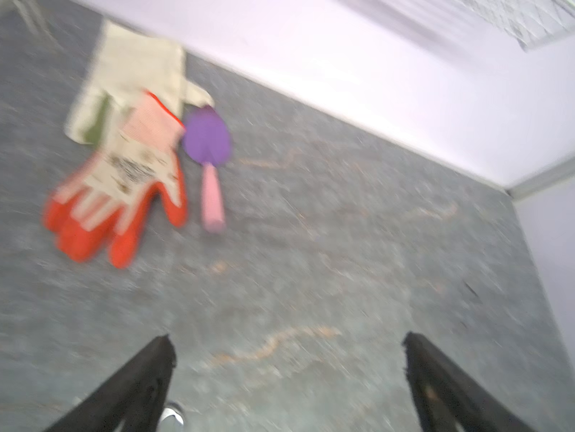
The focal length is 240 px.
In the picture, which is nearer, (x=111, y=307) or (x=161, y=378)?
(x=161, y=378)

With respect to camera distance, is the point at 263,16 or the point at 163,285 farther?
the point at 263,16

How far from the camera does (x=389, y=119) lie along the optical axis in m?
0.56

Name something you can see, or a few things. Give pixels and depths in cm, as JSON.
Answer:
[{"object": "pink handle", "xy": [213, 199], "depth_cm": 32.3}, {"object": "orange-and-white glove", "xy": [120, 187], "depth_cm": 29.6}]

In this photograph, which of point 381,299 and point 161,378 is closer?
point 161,378

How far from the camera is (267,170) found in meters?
0.41

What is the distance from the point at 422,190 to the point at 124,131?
565mm

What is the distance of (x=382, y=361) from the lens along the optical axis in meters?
0.35

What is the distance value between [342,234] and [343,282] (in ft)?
0.25

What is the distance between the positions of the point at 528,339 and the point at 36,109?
0.88 metres

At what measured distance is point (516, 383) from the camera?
16.48 inches

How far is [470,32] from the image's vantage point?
418 mm

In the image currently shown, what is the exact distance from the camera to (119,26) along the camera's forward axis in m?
0.42

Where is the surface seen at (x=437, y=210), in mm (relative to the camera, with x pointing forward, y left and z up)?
(533, -326, 12)

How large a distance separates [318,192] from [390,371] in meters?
0.27

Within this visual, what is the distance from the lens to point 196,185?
35.4 centimetres

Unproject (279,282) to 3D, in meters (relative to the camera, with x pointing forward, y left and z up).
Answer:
(0.342, 0.011, -0.086)

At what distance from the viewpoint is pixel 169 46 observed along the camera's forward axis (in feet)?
1.40
